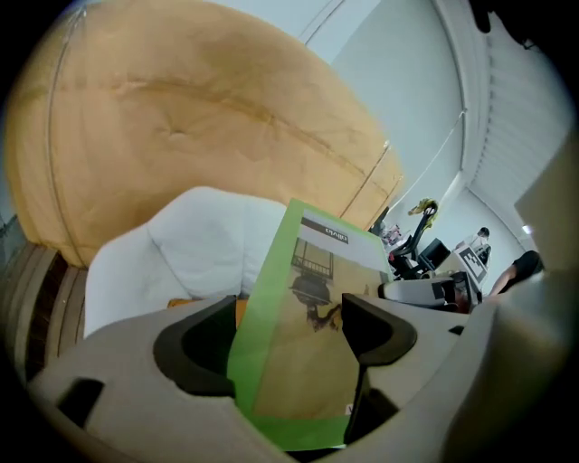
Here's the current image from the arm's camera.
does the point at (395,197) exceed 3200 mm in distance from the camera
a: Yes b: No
b
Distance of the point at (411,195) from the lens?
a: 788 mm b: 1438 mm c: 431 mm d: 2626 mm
b
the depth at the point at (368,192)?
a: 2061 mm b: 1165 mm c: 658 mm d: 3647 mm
c
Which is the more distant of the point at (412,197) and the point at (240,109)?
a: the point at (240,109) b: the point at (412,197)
b
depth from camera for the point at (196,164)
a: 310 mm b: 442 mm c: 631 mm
a
